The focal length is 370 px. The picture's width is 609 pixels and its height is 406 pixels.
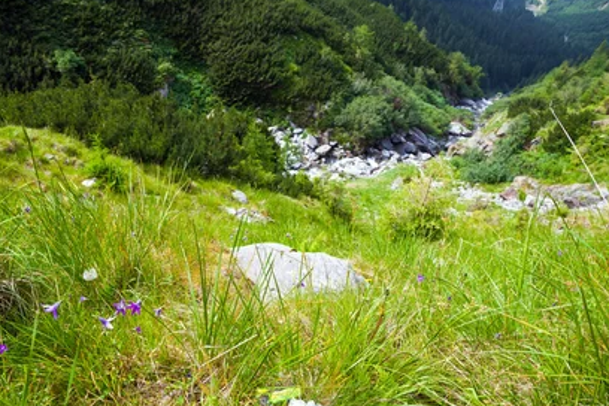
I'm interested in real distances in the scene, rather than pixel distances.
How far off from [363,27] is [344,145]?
18.4 metres

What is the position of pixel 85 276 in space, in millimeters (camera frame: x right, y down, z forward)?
(-728, 246, 1156)

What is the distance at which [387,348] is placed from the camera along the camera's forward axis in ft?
4.25

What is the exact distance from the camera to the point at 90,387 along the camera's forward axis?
1033 mm

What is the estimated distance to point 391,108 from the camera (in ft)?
74.0

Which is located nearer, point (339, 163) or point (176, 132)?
point (176, 132)

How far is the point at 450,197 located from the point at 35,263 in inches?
201

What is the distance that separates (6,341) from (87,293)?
292 mm

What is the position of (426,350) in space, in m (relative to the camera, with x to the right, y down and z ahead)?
(0.43, 0.53, 1.32)

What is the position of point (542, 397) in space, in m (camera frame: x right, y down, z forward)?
(0.65, 0.54, 1.03)

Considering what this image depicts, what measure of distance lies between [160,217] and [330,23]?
30.7 m

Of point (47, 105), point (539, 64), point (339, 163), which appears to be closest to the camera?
point (47, 105)

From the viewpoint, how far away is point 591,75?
91.2ft

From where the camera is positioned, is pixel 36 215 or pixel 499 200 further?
pixel 499 200

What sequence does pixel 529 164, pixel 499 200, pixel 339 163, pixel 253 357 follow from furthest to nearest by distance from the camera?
pixel 339 163 > pixel 529 164 > pixel 499 200 > pixel 253 357

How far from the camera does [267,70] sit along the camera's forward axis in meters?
20.7

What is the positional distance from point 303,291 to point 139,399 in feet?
3.22

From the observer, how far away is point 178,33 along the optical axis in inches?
819

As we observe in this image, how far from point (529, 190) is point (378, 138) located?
30.1ft

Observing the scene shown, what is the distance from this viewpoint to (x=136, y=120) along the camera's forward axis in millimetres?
8647

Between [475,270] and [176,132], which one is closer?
[475,270]

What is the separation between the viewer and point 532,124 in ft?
61.5

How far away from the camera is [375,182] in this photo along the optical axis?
52.7 feet
